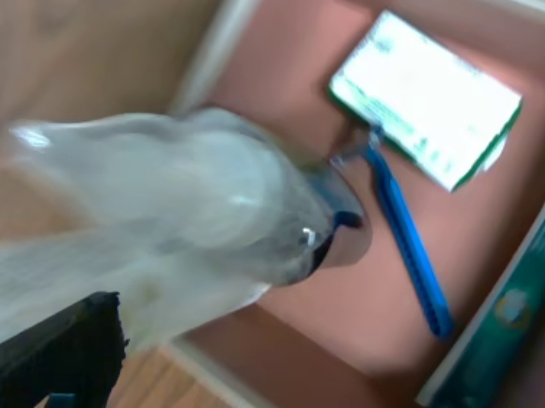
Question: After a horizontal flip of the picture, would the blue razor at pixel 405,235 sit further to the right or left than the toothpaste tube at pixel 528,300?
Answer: Right

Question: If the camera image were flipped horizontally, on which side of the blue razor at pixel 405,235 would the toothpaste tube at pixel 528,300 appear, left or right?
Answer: Left

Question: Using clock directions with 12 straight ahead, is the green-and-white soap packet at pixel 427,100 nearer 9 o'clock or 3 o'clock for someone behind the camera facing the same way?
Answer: 3 o'clock

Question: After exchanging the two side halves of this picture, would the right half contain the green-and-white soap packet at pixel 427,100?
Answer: No

